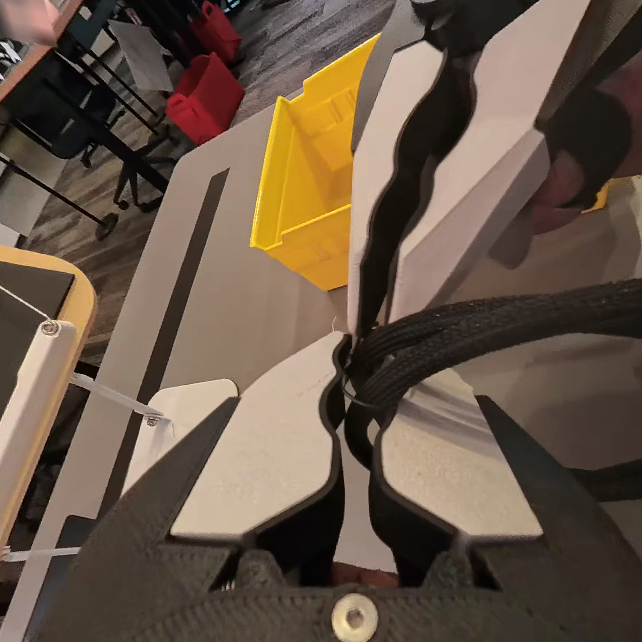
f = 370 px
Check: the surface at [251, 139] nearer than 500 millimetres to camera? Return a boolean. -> false
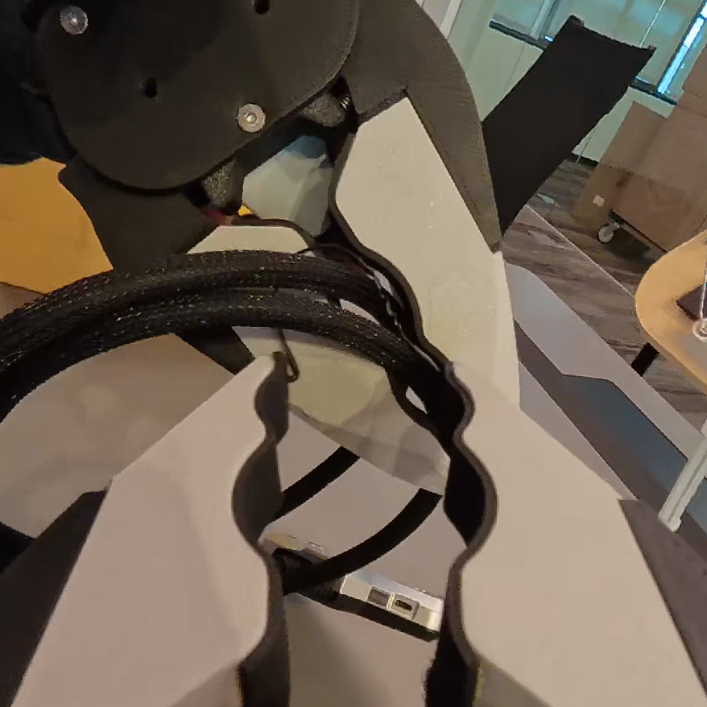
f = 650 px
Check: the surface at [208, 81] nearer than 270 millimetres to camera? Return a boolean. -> true
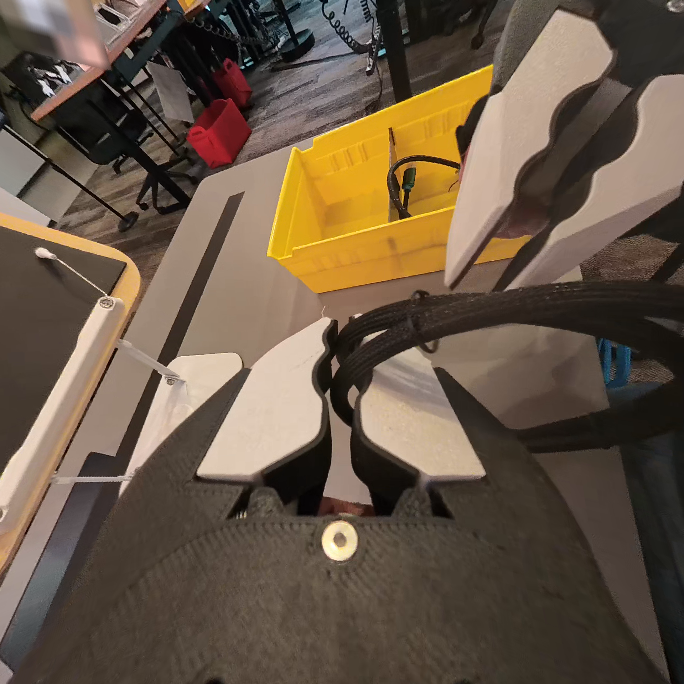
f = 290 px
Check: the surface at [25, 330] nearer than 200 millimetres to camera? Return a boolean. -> false
